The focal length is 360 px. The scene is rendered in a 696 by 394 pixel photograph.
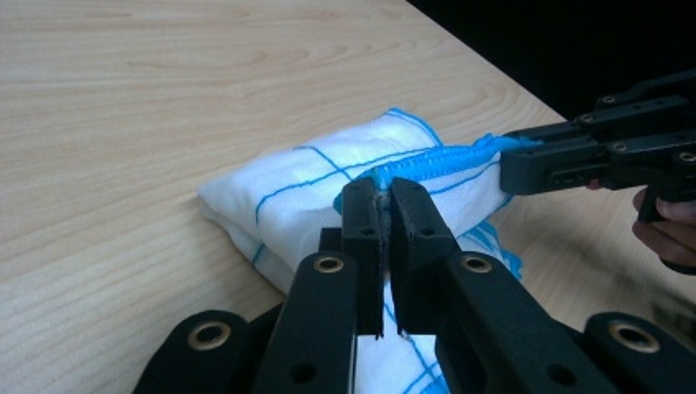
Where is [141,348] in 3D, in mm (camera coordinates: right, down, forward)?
(-72, 53, 123)

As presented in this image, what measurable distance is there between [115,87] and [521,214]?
0.28 m

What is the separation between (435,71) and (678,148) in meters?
0.26

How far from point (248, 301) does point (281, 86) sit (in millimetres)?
167

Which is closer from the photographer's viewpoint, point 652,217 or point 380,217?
point 380,217

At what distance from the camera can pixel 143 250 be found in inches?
5.75

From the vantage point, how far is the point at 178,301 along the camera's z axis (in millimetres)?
138

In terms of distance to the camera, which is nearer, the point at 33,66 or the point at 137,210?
the point at 137,210

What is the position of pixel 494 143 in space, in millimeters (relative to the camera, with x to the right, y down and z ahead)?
(69, -25, 168)

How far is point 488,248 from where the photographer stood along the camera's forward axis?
0.656ft

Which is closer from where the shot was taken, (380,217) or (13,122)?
(380,217)

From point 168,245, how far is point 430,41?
397mm

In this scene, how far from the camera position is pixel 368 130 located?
20.4 cm

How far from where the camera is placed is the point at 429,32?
1.507 ft

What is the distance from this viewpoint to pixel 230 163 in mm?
193

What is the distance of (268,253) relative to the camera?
148 mm

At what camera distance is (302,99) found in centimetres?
25.7
